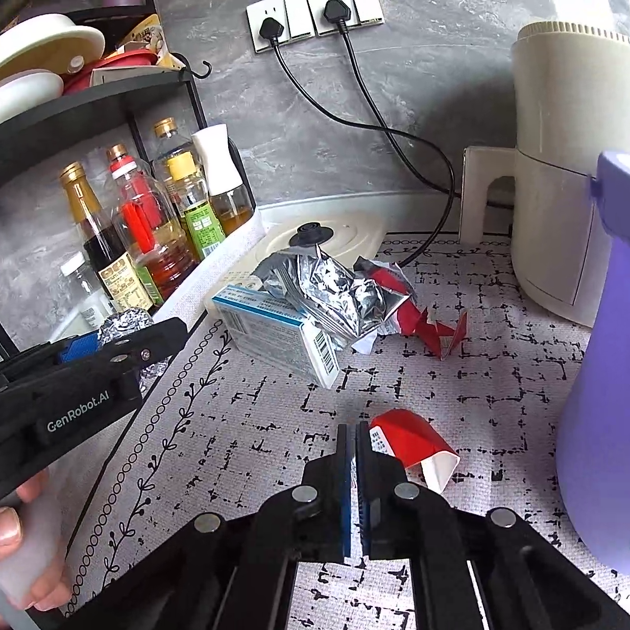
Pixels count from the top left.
Estimate the camera's range to the silver packet at (347, 305). Roughly is fine.
Roughly 20 centimetres
How long is the silver packet at (347, 305) in reality? Roughly is fine.
Roughly 9 centimetres
How wide should I open the fingers to get around the silver packet at (347, 305)? Roughly is fine.
Roughly 4 centimetres
